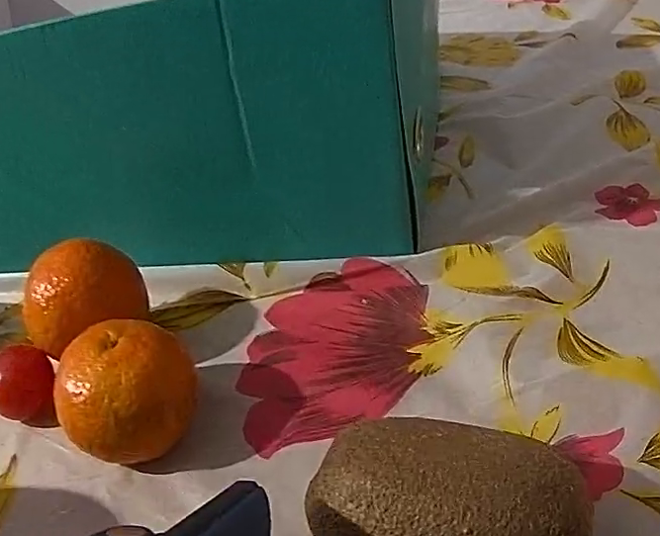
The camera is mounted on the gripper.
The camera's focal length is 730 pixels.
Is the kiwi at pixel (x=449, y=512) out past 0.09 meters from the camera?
yes
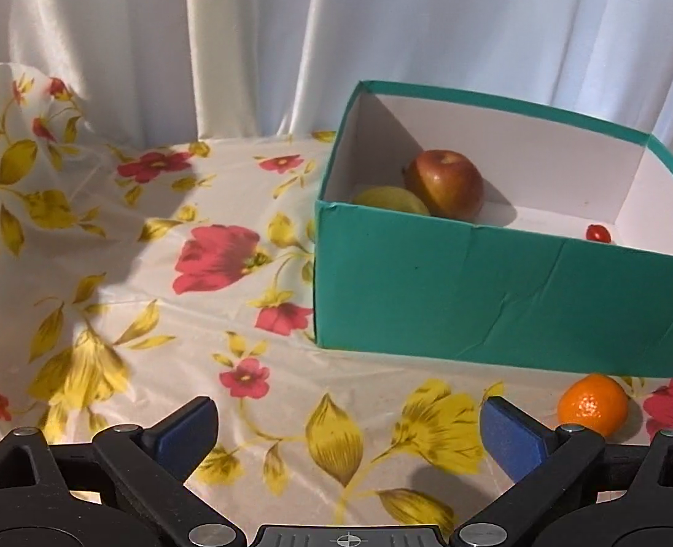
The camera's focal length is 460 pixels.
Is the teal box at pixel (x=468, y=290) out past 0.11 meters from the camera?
yes
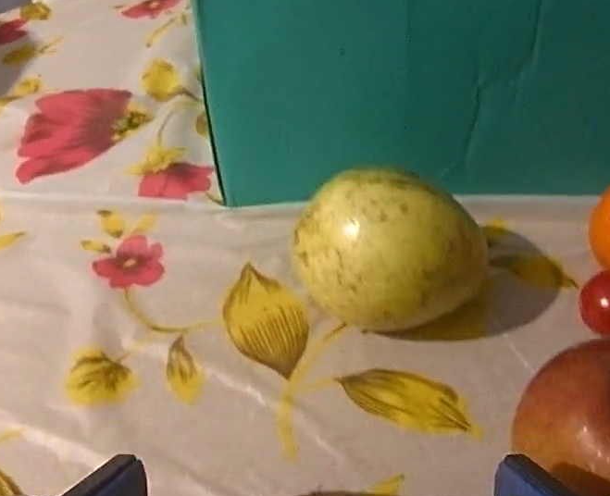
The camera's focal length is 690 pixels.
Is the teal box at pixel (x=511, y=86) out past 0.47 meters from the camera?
no
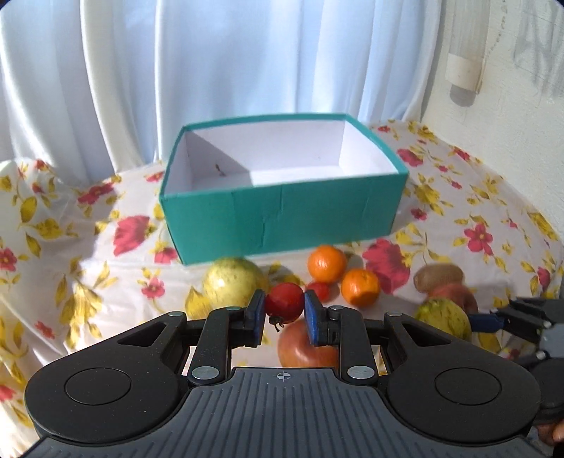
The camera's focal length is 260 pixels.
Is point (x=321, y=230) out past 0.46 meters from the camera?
no
